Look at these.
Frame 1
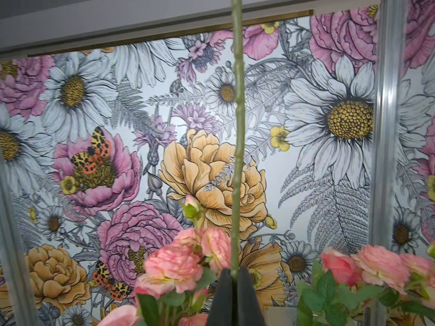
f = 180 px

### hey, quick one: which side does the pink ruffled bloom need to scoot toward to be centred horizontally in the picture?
right

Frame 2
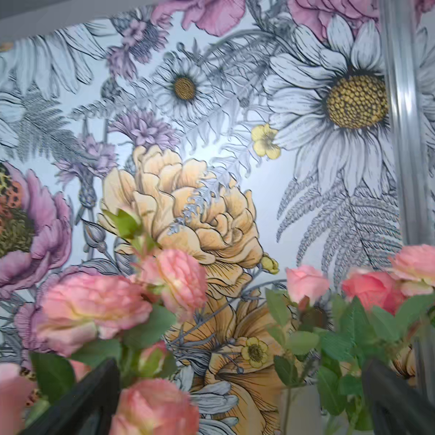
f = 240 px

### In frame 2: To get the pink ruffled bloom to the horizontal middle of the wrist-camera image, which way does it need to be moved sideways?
left

